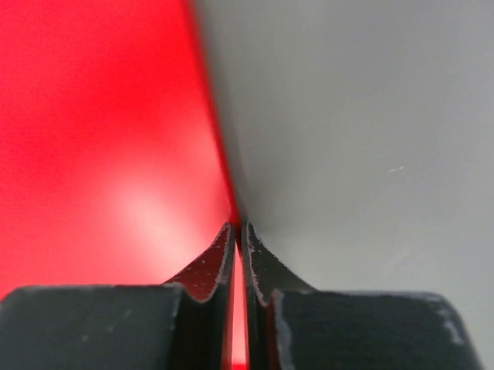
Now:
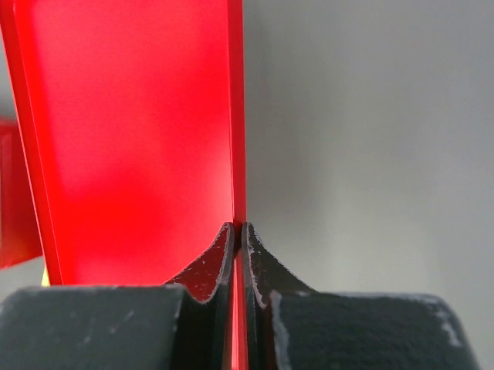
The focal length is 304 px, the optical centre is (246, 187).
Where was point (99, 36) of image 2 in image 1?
out of view
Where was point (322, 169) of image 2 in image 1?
hidden
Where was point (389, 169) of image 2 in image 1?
[312, 239]
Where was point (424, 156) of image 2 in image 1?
[365, 208]
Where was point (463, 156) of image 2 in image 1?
[428, 198]
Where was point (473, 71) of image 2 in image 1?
[429, 42]
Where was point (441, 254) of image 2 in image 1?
hidden
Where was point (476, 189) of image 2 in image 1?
[454, 245]
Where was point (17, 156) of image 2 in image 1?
out of view
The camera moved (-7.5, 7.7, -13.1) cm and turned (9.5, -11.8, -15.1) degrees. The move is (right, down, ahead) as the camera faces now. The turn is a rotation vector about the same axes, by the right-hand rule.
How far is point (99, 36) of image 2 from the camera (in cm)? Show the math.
Same point in image 1: out of view, so can't triangulate
Estimated depth ≈ 17.6 cm
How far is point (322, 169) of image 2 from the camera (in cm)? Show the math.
Same point in image 1: hidden, so can't triangulate
Estimated depth ≈ 28.8 cm
